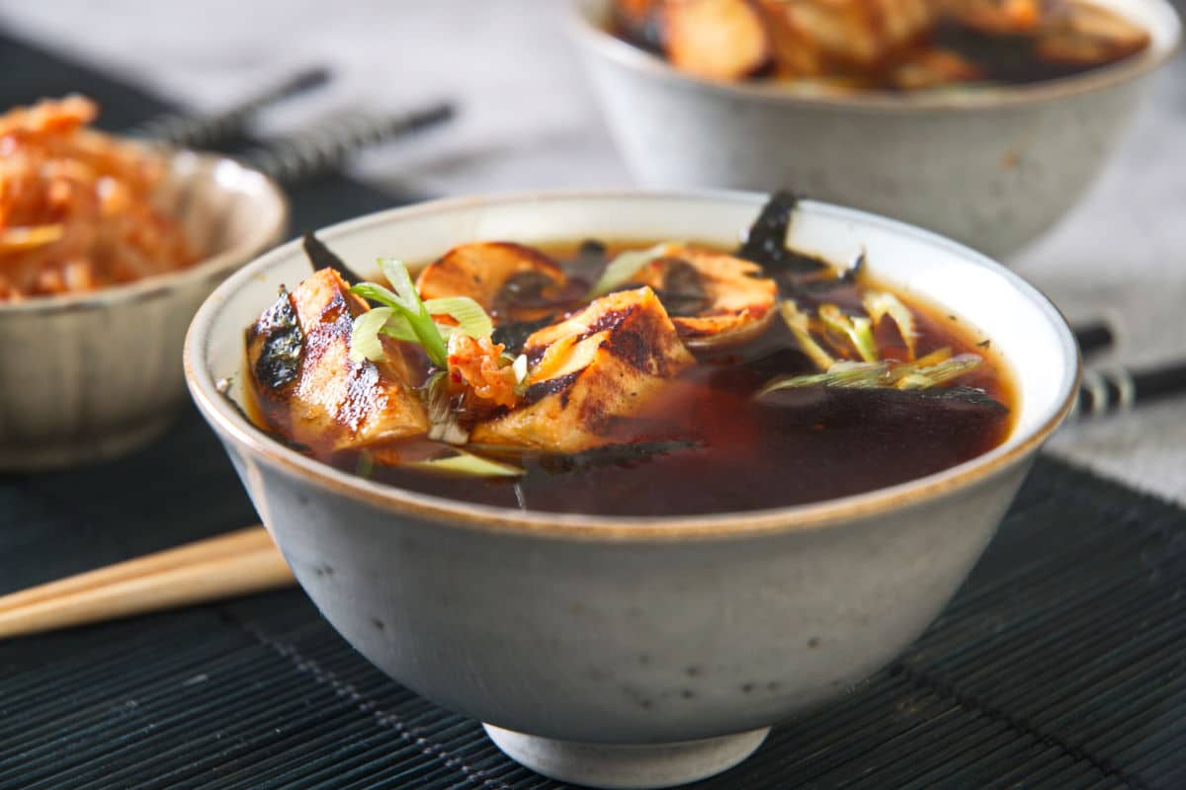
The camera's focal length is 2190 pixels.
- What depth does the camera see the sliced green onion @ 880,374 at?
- Maybe 35.0 centimeters.
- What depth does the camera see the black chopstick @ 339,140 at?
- Maybe 60.9 centimeters.
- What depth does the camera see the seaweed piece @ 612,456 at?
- Maybe 32.3 centimeters.
